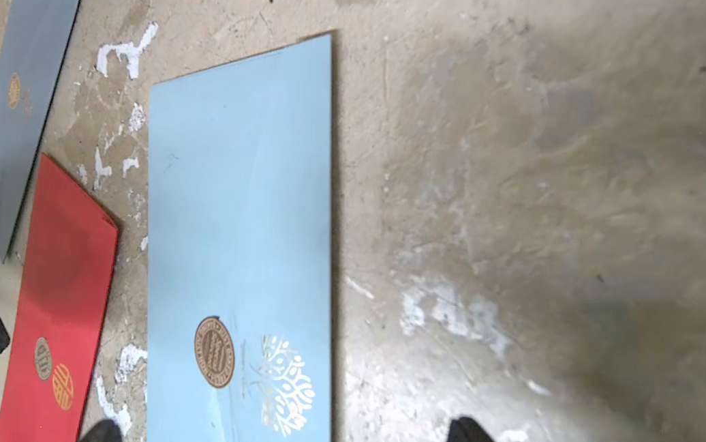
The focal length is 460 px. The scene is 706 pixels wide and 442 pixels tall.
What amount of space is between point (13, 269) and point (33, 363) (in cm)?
7.2

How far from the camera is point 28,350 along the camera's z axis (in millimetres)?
290

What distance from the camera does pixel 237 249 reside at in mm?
175

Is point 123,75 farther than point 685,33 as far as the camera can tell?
Yes

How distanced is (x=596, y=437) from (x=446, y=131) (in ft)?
0.247

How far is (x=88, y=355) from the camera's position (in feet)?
0.806

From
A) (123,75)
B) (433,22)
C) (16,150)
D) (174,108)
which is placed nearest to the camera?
(433,22)

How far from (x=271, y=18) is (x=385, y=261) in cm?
9.2

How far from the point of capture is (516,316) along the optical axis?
0.125 meters

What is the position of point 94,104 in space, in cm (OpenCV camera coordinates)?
(-14.9, -6.2, 23.9)

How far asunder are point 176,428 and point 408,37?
181mm

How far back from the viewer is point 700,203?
0.346ft

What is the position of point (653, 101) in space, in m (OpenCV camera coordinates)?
(0.063, -0.024, 0.108)

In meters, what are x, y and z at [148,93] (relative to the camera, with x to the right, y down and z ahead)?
(-0.101, -0.058, 0.209)

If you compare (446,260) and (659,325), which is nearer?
(659,325)

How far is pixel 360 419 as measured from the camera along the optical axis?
152mm

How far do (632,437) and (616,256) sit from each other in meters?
0.037

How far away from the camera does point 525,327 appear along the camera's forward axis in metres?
0.124

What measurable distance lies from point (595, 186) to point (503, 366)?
0.047 meters

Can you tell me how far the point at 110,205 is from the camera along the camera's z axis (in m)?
0.231

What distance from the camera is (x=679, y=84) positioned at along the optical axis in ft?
0.346

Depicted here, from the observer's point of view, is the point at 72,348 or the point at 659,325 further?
the point at 72,348

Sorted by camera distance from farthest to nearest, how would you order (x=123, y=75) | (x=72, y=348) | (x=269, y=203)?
(x=72, y=348), (x=123, y=75), (x=269, y=203)
